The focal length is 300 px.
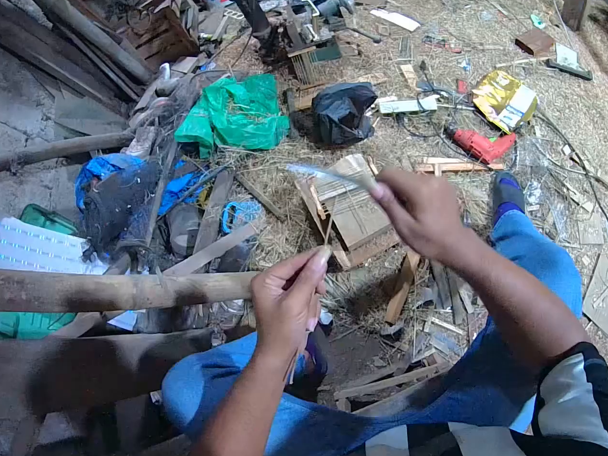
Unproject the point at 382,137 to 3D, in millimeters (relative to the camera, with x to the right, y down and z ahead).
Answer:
(259, -300, 922)

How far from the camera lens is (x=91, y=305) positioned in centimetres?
47.7

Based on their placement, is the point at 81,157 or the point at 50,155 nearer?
the point at 50,155

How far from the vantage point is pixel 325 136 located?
845mm

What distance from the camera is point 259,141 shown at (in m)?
0.89

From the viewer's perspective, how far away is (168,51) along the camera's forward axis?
129.6 centimetres

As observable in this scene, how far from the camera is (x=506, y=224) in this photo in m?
0.61

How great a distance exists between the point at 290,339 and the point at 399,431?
0.26 metres

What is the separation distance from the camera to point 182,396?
0.36 m

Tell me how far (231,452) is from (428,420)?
0.33m

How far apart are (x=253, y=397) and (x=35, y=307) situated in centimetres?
45.4

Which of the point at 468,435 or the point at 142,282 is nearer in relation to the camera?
the point at 468,435

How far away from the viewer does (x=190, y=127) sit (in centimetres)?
84.2

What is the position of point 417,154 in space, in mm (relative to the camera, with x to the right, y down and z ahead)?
(365, -239, 886)

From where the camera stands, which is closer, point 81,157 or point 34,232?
point 34,232

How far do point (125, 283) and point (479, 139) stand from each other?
1069 mm

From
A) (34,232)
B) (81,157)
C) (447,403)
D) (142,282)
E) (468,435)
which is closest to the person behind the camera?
(468,435)

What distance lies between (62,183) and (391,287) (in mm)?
1332

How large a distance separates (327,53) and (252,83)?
31.2 cm

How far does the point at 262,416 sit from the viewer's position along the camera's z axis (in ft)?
0.98

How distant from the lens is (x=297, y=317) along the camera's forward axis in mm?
294

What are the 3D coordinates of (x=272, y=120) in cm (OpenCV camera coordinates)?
(-10.0, -34.6, 90.8)

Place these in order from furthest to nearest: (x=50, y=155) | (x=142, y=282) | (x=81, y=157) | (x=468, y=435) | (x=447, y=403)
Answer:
(x=81, y=157)
(x=50, y=155)
(x=142, y=282)
(x=447, y=403)
(x=468, y=435)
